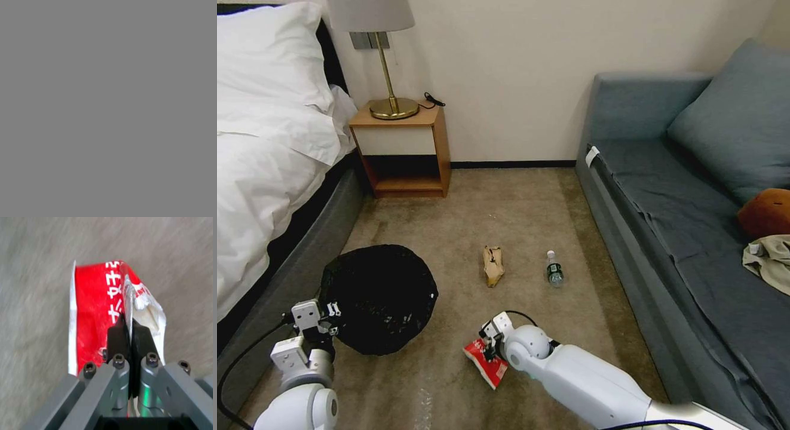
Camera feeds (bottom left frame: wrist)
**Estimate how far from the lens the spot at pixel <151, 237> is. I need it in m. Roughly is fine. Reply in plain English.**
The spot at pixel <151, 237> sits 0.20m from the camera.

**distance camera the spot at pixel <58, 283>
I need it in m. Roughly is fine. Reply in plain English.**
Along the camera's viewing axis, the spot at pixel <58, 283> is 0.21m out.

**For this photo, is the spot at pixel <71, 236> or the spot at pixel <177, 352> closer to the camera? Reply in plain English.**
Comparing the spot at pixel <71, 236> and the spot at pixel <177, 352>, the smaller distance from the camera belongs to the spot at pixel <177, 352>.

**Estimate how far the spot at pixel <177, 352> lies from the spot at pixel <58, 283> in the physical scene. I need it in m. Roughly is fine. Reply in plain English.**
The distance separating the spot at pixel <58, 283> and the spot at pixel <177, 352> is roughly 0.18m.

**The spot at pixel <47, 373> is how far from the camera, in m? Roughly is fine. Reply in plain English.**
The range from the camera to the spot at pixel <47, 373> is 0.20m.

